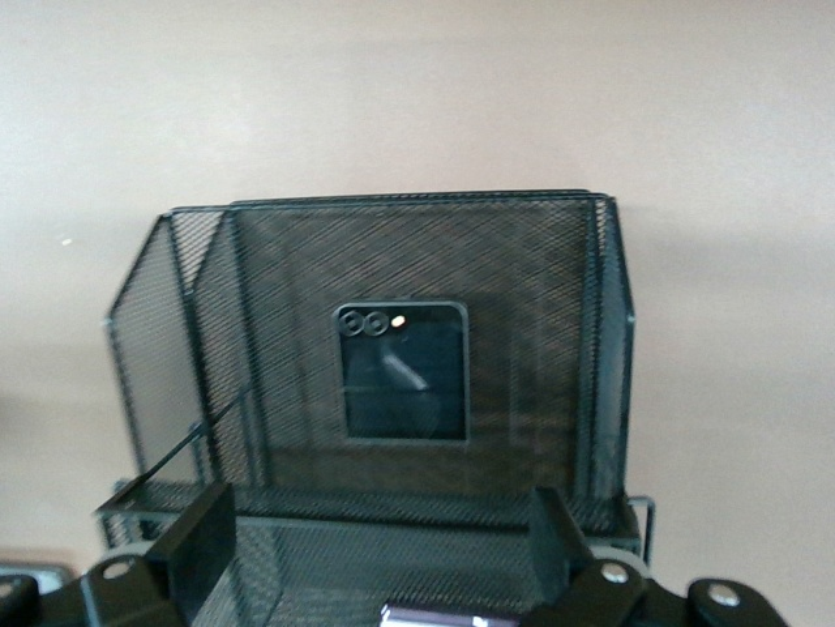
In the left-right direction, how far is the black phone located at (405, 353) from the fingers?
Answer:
right: 0.3 cm
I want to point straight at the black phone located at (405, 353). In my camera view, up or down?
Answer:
up
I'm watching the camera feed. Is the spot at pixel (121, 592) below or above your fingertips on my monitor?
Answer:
below
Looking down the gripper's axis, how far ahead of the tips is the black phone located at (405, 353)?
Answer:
11.2 cm
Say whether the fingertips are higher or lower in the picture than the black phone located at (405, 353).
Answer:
lower
